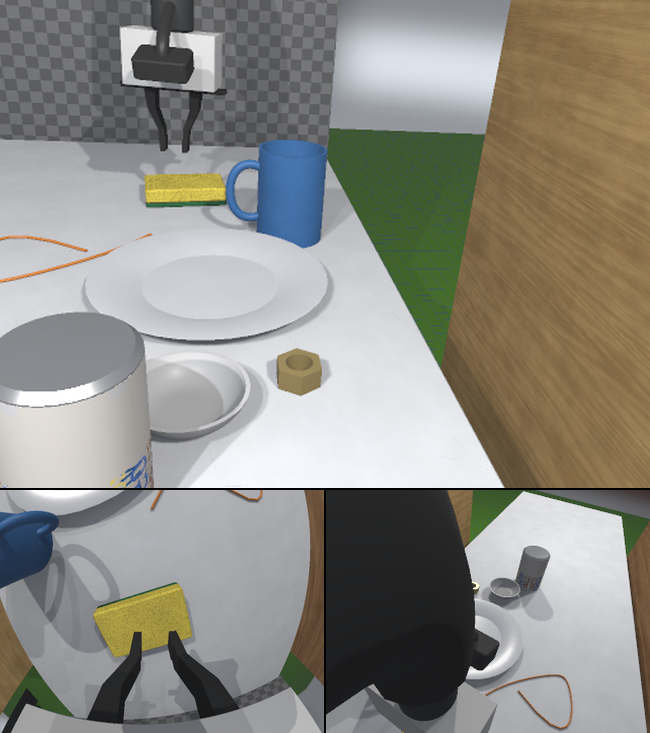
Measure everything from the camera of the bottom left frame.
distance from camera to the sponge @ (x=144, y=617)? approximately 0.168 metres
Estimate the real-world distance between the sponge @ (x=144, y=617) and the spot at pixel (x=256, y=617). approximately 0.182 metres
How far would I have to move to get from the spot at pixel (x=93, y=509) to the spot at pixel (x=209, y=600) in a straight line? approximately 0.179 metres
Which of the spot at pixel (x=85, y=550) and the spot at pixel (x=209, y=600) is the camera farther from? the spot at pixel (x=209, y=600)
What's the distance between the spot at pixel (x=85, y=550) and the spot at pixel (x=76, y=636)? approximately 0.120 metres
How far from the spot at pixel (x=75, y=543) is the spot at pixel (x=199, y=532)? approximately 0.142 metres
